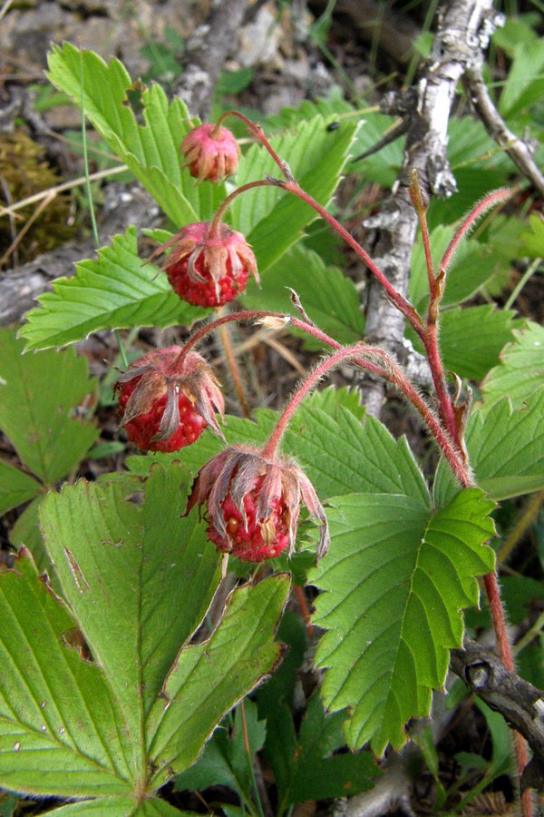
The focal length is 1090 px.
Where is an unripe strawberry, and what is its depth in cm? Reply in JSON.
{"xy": [255, 502], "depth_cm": 13.4}
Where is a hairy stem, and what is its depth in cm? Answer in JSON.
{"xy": [359, 251], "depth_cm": 15.5}
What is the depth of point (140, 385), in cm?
14.6
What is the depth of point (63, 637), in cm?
13.9
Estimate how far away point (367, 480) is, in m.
0.153
